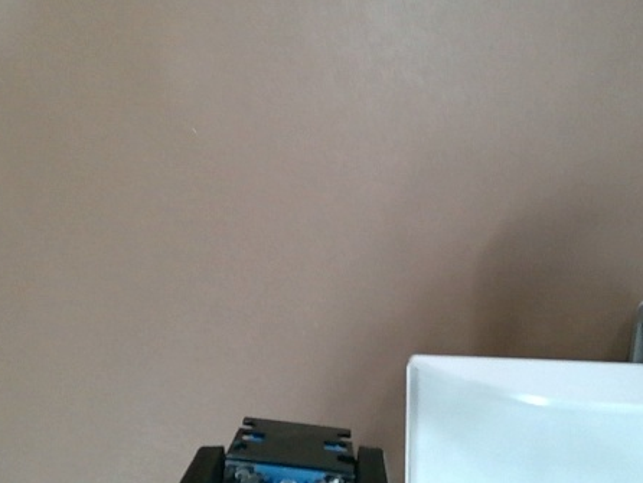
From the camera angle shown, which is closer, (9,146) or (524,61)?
(524,61)

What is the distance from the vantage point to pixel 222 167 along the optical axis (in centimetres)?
41.1

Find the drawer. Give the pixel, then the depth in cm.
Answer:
(571,464), 27.9 cm

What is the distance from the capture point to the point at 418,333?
40.8 centimetres

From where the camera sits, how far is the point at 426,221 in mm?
392

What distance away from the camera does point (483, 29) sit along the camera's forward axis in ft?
1.188

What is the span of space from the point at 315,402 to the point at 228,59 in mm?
263

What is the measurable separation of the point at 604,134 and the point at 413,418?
0.219 meters

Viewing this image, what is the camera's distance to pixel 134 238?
43.5cm

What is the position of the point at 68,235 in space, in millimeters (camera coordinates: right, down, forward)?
(-200, -4, 444)

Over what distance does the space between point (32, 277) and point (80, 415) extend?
126 mm

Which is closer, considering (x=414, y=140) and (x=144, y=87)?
(x=414, y=140)

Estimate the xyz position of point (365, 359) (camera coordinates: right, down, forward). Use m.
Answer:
(0.033, 0.090, 0.419)

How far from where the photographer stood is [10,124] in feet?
1.426

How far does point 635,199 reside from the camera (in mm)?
364

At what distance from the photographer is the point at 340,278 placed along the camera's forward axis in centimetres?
41.1

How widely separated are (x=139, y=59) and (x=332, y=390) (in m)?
0.282
